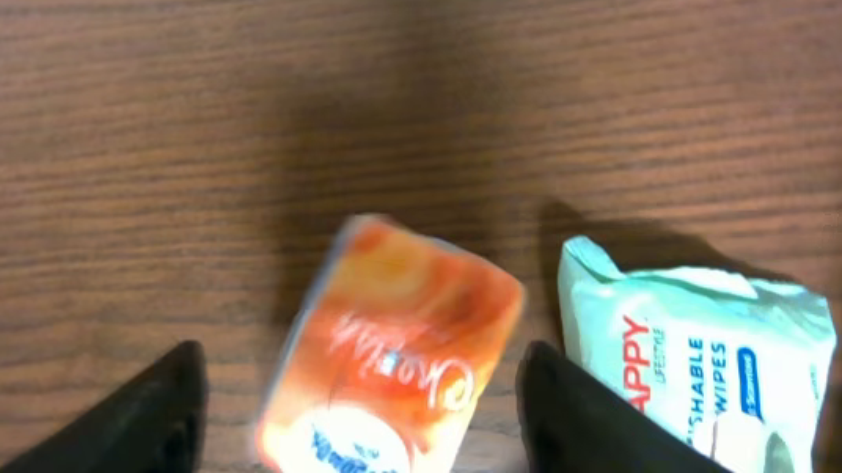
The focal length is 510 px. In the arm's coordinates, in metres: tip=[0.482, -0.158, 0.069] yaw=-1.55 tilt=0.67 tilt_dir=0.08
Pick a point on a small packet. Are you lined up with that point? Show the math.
Small packet: pixel (406, 322)
Where the gripper would land if it went straight down: (361, 352)
Gap right in the image ≈ 0.012 m
Gap up in the image ≈ 0.008 m
Image right, in the arm's axes = (cos(yaw), sin(yaw)) = (cos(-1.55), sin(-1.55)) = (0.021, -1.000)
Image up, in the arm's axes = (-sin(yaw), cos(yaw)) = (1.000, 0.021)
Move = gap right × image right + gap up × image up = 0.012 × (0.021, -1.000) + 0.008 × (1.000, 0.021) = (0.008, -0.012) m
New position = tip + move = (0.482, -0.158) + (0.008, -0.012) = (0.490, -0.170) m
Distance to move = √(0.008² + (-0.012)²) = 0.014 m
Lined up (within 0.02 m)? 0.014 < 0.02, so yes
